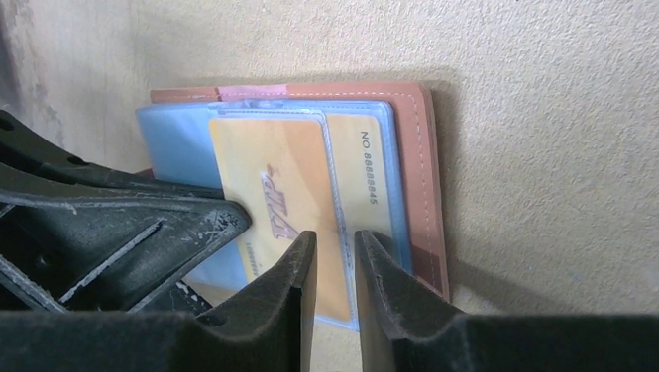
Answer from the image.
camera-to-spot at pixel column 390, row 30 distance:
5.0 inches
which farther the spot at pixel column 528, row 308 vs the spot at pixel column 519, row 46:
the spot at pixel column 528, row 308
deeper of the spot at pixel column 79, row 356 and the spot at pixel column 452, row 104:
the spot at pixel column 452, row 104
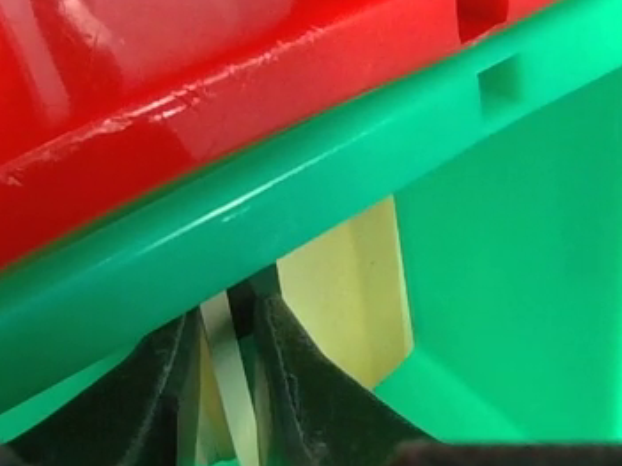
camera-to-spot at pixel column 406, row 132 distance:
3.3 inches
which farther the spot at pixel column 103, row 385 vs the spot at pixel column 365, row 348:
the spot at pixel column 365, row 348
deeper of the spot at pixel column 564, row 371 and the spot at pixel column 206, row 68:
the spot at pixel column 564, row 371
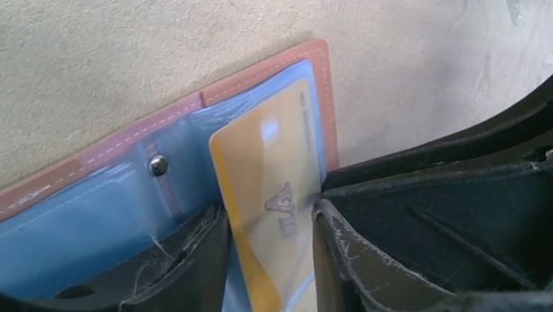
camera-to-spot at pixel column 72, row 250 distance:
4.7 inches
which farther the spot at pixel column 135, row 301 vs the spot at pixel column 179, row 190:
the spot at pixel column 179, row 190
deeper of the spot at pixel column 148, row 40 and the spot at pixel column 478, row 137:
the spot at pixel column 478, row 137
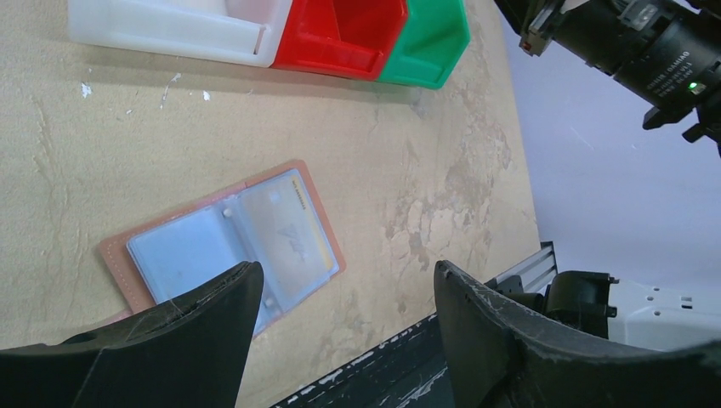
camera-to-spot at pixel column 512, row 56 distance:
28.5 inches
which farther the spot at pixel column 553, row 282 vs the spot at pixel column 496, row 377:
the spot at pixel column 553, row 282
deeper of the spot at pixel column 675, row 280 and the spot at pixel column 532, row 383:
the spot at pixel column 675, row 280
